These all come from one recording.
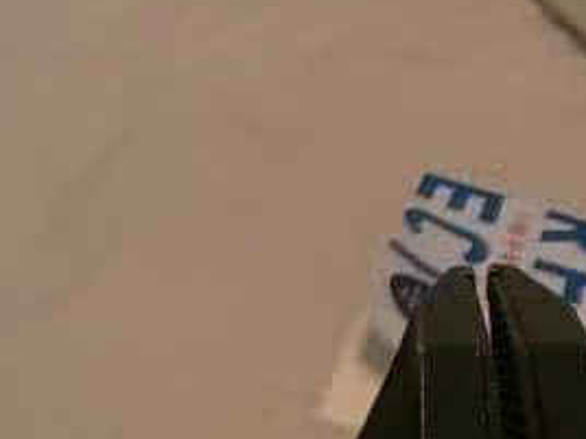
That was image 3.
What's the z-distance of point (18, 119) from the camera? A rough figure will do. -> Estimated at 45 cm.
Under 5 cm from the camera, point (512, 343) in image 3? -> no
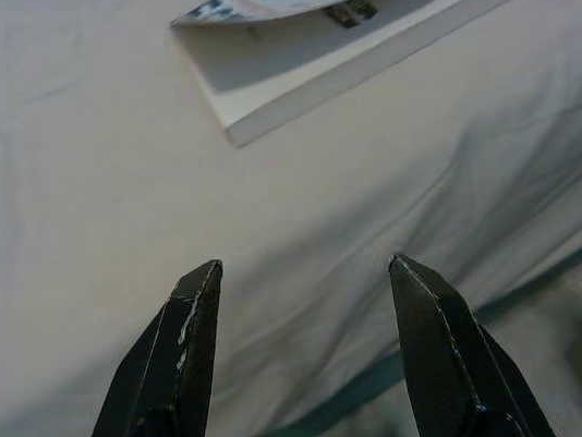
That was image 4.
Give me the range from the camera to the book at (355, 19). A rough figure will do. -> The book at (355, 19) sits about 23 cm away.
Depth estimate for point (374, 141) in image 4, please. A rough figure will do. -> 21 cm or so.
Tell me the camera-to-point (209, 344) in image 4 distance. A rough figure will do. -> Around 10 cm.
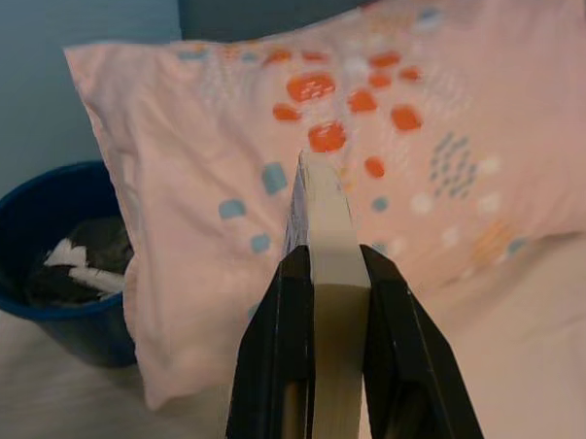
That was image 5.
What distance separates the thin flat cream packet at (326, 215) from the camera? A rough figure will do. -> Approximately 11 cm.
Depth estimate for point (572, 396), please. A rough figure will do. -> About 32 cm.
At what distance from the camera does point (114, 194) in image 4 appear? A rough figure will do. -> Roughly 22 cm from the viewpoint.
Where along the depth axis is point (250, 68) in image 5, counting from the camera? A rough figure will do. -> That's 38 cm.
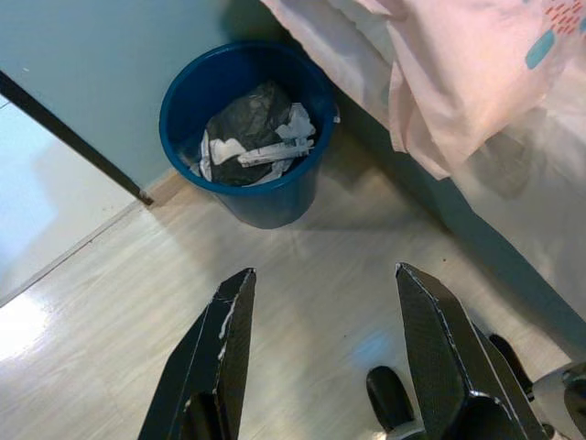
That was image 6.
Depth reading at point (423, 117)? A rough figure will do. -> It's 39 cm away.
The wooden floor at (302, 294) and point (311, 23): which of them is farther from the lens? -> The wooden floor at (302, 294) is further away.
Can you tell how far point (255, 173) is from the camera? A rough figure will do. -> The depth is 70 cm.
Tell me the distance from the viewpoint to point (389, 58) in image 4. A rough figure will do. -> 22 cm, roughly.
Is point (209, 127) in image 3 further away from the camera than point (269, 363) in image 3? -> yes
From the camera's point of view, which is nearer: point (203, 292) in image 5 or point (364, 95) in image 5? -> Should be point (203, 292) in image 5.
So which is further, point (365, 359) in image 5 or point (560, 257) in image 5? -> I think point (560, 257) in image 5.
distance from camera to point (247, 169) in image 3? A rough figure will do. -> Somewhere near 43 cm.
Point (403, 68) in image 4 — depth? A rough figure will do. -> Looks like 22 cm.
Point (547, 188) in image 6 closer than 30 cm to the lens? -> no
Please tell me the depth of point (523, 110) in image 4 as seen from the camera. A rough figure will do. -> I'd say 21 cm.
